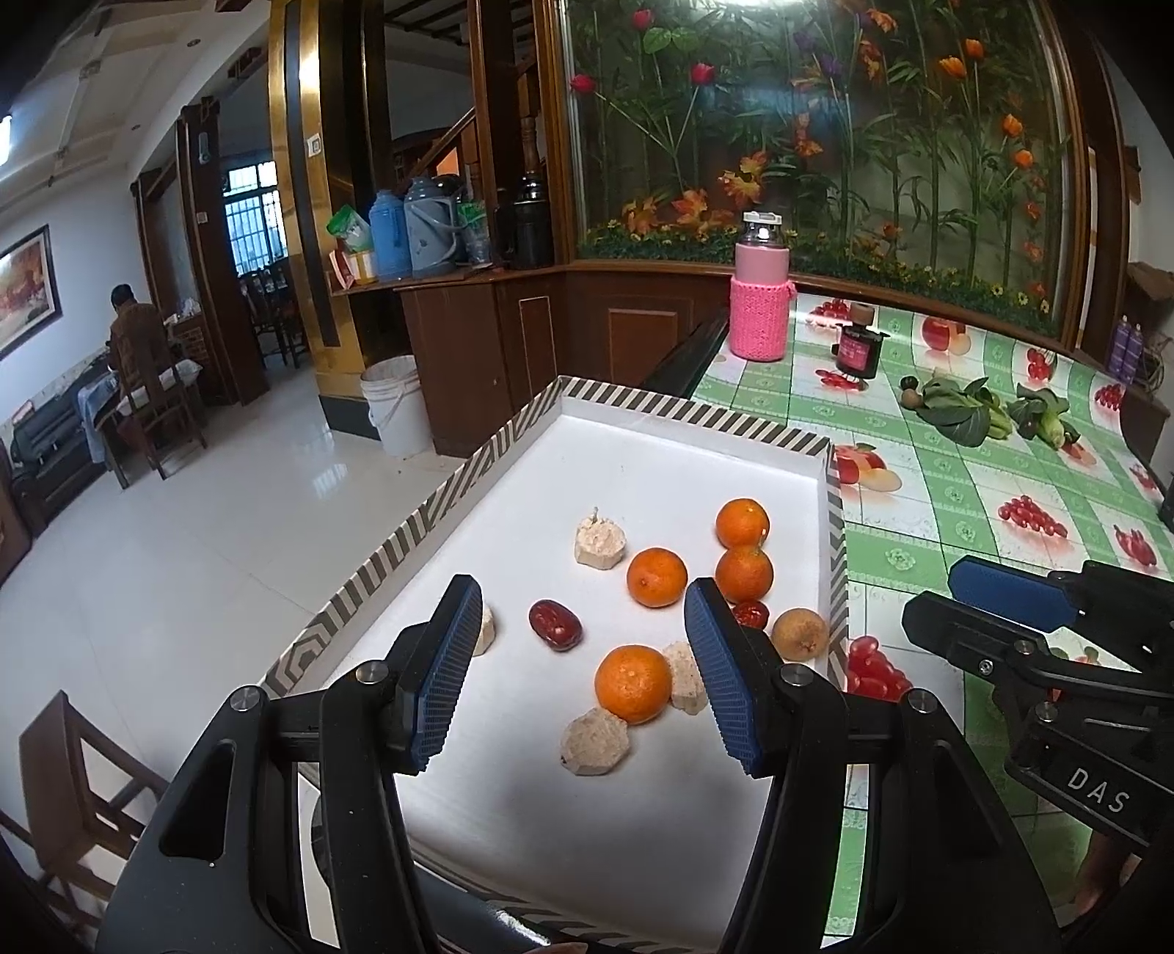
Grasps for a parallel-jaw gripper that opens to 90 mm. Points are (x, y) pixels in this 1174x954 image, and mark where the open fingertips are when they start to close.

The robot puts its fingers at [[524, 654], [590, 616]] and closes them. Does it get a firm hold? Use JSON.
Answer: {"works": true}

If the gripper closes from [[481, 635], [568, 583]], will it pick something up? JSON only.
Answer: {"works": false, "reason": "slips"}

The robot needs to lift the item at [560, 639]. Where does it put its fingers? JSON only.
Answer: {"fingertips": [[511, 665], [593, 601]]}

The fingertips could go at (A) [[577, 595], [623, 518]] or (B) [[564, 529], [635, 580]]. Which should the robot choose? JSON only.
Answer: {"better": "A", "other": "blocked"}

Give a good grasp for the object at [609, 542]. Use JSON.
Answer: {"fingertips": [[554, 551], [641, 553]]}

